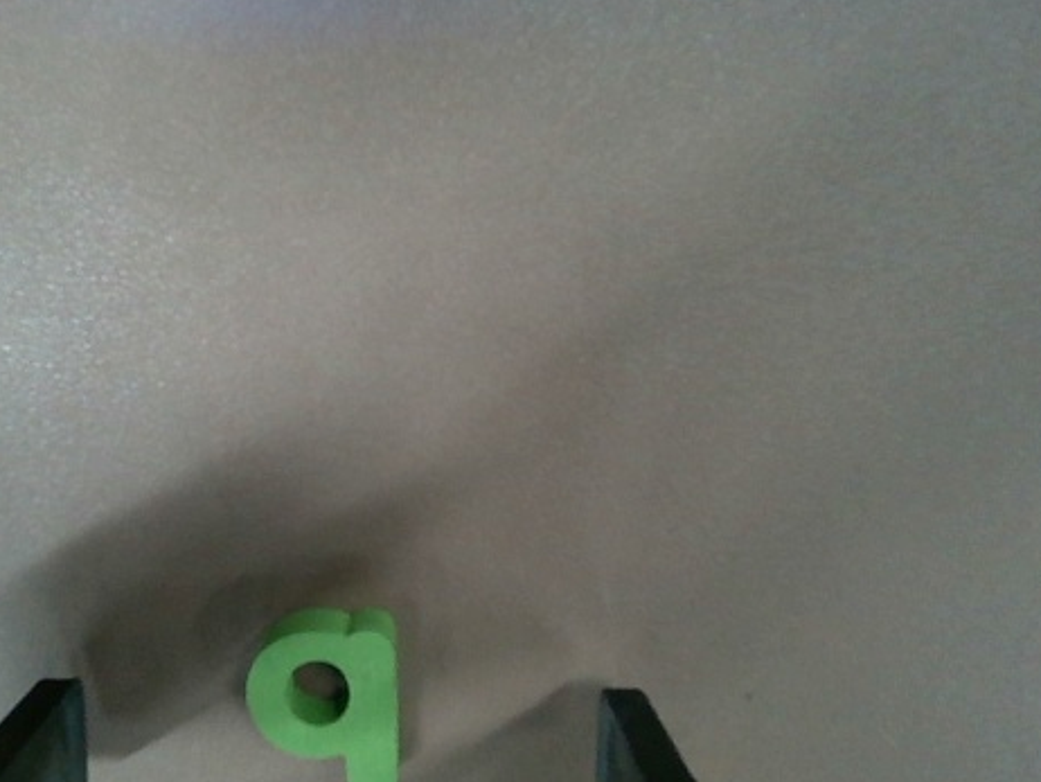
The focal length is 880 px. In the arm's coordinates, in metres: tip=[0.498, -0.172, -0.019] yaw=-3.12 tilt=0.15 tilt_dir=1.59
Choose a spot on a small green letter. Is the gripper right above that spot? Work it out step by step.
Small green letter: at (327, 692)
Where the gripper would land: (342, 729)
Error right in the picture ≈ -0.001 m
Error up in the picture ≈ 0.016 m
Picture right, in the arm's axes = (cos(yaw), sin(yaw)) = (cos(-3.12), sin(-3.12)) = (-1.000, -0.022)
Picture up, in the arm's axes = (-sin(yaw), cos(yaw)) = (0.022, -1.000)
Move = error right × picture right + error up × picture up = -0.001 × (-1.000, -0.022) + 0.016 × (0.022, -1.000) = (0.001, -0.016) m
Target = tip + move = (0.498, -0.172) + (0.001, -0.016) = (0.499, -0.188) m
Distance to move = √(0.001² + (-0.016)²) = 0.016 m
Lined up (within 0.02 m)? 0.016 < 0.02, so yes
